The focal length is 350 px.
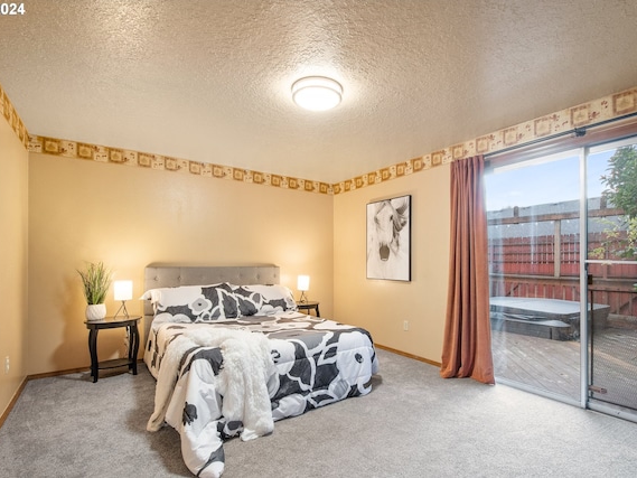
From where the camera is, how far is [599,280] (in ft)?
9.03

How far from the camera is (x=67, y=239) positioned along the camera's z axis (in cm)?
382

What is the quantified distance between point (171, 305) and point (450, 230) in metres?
3.05

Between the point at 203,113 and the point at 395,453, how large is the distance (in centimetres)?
294

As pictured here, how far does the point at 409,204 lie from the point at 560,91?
1990 mm

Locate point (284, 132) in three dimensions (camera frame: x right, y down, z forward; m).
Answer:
(-0.33, -1.05, 3.50)

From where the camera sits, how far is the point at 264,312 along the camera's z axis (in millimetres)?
4209

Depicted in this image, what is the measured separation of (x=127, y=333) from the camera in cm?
402

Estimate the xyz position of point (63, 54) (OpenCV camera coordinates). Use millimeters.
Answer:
(-1547, -1123, 2218)

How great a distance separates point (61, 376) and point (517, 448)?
4113 mm

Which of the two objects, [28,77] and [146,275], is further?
[146,275]

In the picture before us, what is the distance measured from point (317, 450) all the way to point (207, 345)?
1.06 metres

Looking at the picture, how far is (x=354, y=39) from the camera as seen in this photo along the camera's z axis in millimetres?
2003

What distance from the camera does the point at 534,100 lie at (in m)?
2.70

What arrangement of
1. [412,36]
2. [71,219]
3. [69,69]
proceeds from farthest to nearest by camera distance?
[71,219], [69,69], [412,36]

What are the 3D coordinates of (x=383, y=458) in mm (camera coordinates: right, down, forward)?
(394, 1324, 2122)

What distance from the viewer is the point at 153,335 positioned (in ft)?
11.7

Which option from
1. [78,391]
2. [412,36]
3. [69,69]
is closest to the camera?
[412,36]

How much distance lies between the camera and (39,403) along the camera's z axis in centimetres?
299

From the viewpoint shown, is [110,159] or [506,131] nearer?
[506,131]

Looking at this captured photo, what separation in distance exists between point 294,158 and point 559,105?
2738 millimetres

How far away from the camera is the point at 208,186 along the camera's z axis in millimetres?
4652

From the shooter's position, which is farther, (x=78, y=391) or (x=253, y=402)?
(x=78, y=391)
